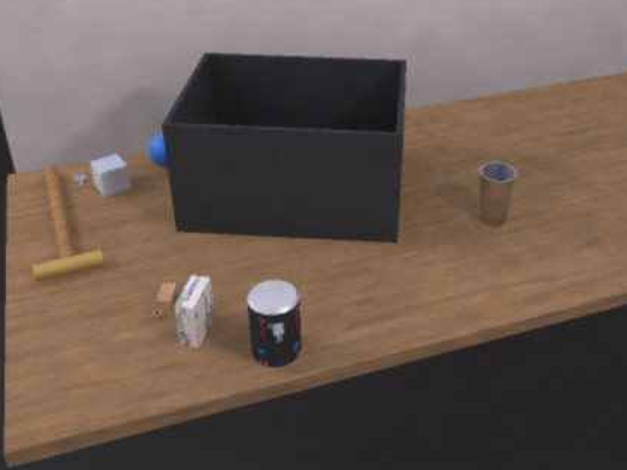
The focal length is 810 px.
Input: Which is more close to camera, the can at 274,324 or the hammer at 62,236?
Output: can
Input: Distance of point 339,53 from the lens? (in m) No need to be exact. Leave out the unit.
Output: 2.0
Input: distance from camera to point 213,118? (in m) No need to be exact. Leave out the unit.
Output: 1.7
Input: How far away does the box at 194,312 sit from the point where this was shot? (in m) No need to be exact. Leave out the unit.
Output: 1.2
Input: Give me the range from the camera to the cube at 111,174. (in m) No need to be exact. Leave out the unit.
Output: 1.6
Input: Which of point 413,374 and point 295,180 is at the front, depth-wise?
Output: point 295,180
